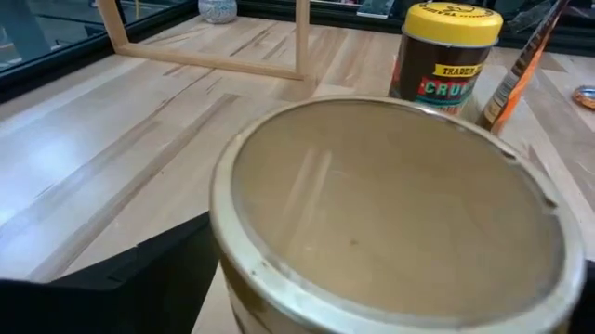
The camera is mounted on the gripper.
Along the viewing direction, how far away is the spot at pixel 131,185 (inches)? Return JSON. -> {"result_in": 8.4}
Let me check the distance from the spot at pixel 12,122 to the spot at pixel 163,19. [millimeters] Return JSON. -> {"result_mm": 337}
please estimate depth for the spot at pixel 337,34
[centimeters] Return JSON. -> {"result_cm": 50.3}
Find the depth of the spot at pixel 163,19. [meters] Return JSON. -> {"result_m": 0.524}
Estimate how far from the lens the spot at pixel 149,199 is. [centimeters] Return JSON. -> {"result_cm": 20.4}
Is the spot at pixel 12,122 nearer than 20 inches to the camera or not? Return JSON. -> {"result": true}
